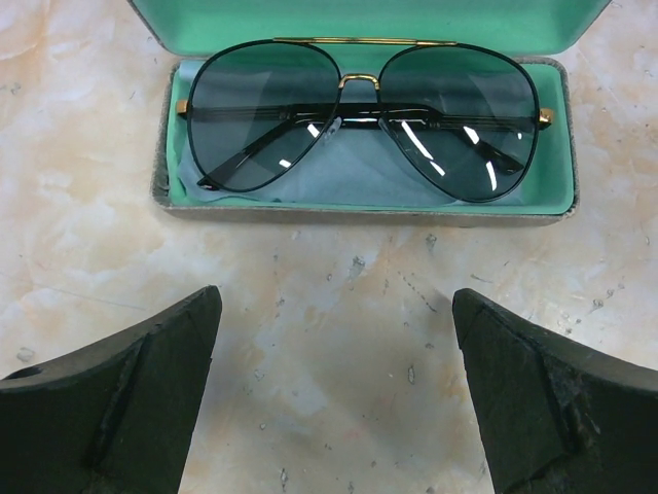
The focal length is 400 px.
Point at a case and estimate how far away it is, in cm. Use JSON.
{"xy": [524, 30], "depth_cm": 14.9}
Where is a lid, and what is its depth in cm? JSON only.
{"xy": [190, 28], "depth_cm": 15.0}
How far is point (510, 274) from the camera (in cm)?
15.8
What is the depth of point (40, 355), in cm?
16.0
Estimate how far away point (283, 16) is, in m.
0.14
